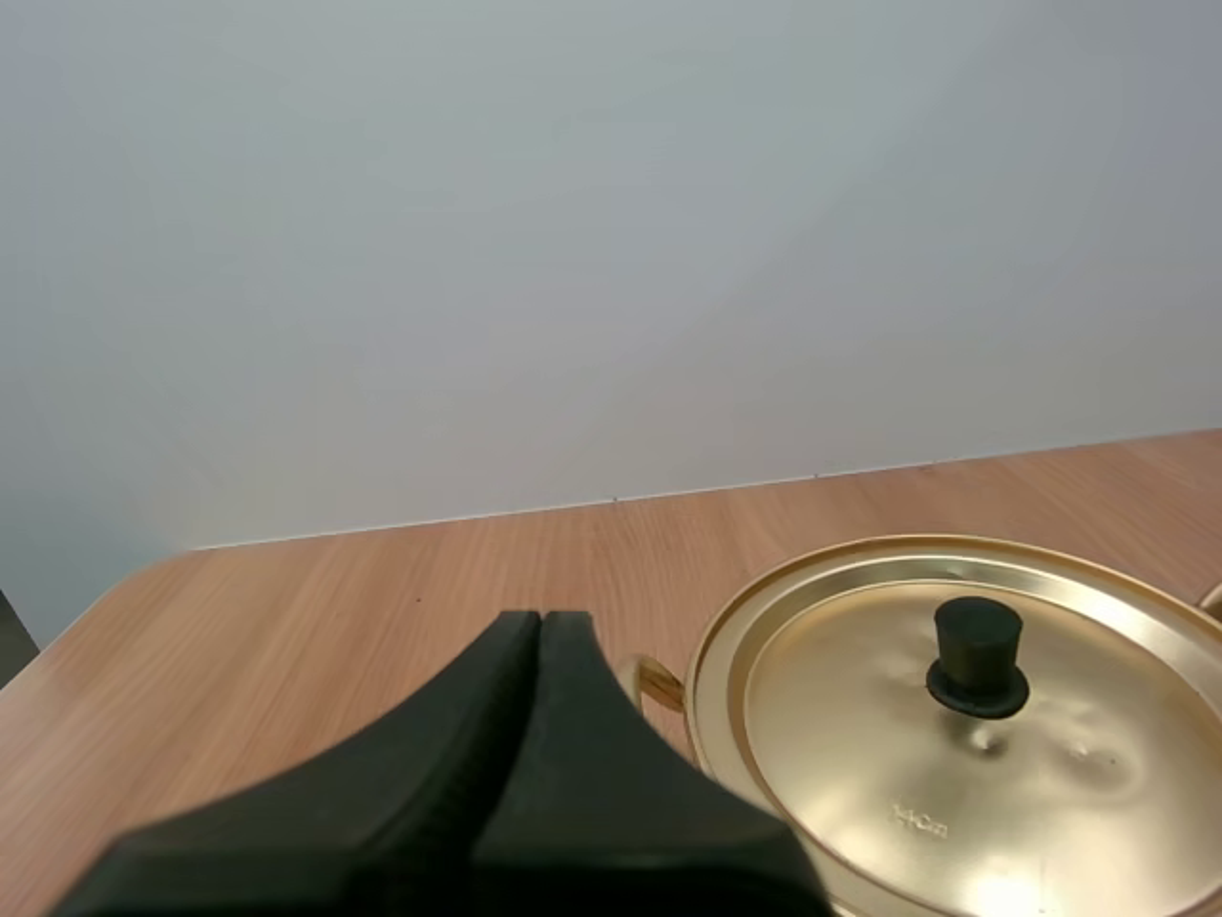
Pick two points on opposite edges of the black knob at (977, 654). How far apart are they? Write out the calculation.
Real span ≈ 3.3 cm
Endpoints: (977, 597), (977, 717)
Apparent span = 717 - 597 = 120 px
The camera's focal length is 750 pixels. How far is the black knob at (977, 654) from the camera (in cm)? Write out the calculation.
Distance = focal length · real span / apparent span = 750 · 3.3 / 120 = 20.6 cm
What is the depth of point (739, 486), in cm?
51.1
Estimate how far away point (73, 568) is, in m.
0.53
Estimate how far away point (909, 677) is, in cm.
22.6
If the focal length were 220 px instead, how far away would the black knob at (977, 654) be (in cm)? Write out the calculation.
Distance = focal length · real span / apparent span = 220 · 3.3 / 120 = 6.0 cm
